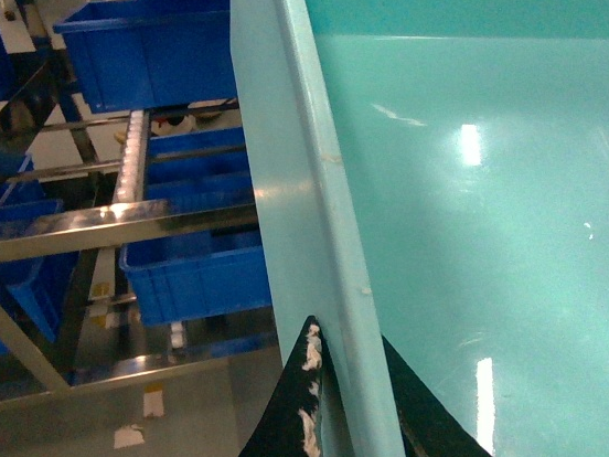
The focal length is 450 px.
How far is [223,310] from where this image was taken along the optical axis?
885 mm

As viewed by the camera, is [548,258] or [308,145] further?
[548,258]

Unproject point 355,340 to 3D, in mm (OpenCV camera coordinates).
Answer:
(8, 17, 68)

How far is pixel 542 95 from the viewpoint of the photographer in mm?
211

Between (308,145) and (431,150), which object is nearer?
(308,145)

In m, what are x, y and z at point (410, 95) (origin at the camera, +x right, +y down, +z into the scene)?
(0.045, -0.057, 0.192)

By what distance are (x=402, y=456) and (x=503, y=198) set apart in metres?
0.151

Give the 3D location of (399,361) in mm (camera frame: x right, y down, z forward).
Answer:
(16, 22, 74)

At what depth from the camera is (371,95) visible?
18.8 centimetres

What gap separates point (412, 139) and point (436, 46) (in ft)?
0.161

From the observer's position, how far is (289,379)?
71 mm

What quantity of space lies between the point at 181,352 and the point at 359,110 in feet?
3.003

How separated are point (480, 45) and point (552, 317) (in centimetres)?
12.4

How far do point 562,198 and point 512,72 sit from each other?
6.2cm

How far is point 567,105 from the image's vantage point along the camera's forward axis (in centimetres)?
21.3

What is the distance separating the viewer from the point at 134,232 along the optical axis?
609mm

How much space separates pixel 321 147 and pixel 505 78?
0.581 feet

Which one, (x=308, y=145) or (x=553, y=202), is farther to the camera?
(x=553, y=202)

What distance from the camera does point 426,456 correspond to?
0.201 feet

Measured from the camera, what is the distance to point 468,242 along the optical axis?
180 mm

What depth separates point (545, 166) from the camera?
0.201 m
